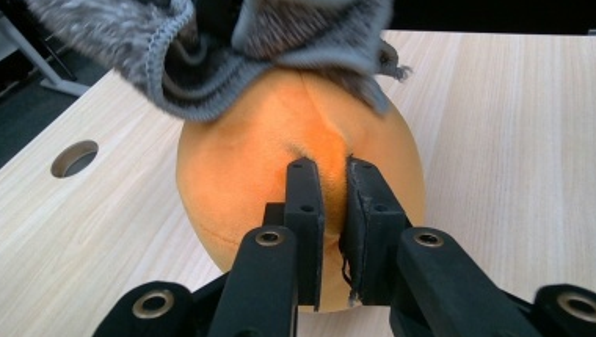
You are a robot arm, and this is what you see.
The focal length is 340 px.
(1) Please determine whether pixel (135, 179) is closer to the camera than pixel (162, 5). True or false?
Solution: False.
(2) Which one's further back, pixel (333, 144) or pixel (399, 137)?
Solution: Pixel (399, 137).
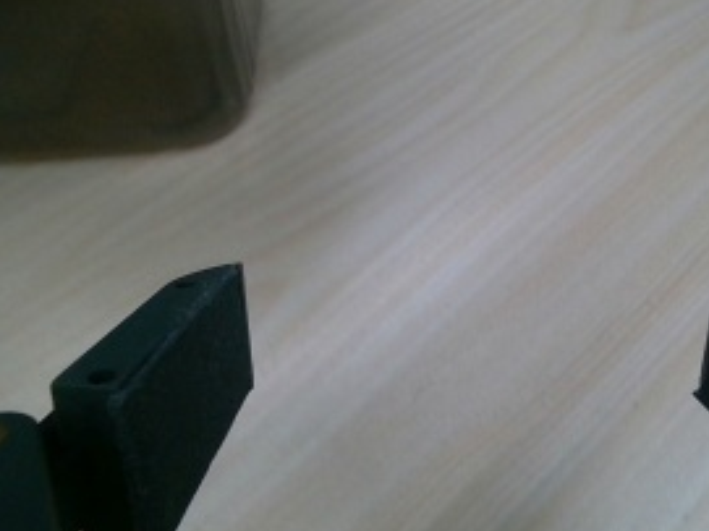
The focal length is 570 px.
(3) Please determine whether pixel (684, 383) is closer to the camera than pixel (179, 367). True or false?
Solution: False.
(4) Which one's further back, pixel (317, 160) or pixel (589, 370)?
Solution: Pixel (317, 160).
